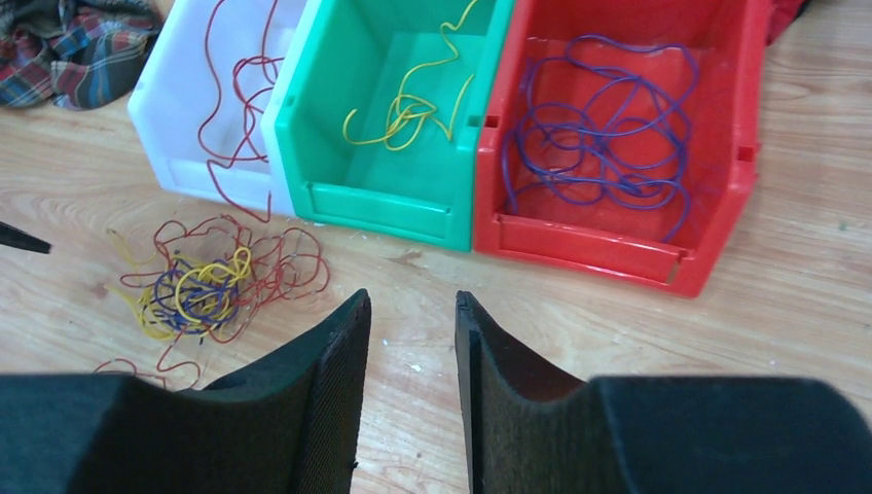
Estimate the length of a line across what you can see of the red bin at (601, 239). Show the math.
Physical size ≈ 12.0 cm
Opposite edges: (483, 127), (757, 151)
Size in pixels = √((757 - 483)² + (151 - 127)²) = 275 px
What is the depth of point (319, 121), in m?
0.28
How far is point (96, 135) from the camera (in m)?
0.41
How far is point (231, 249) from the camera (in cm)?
33.6
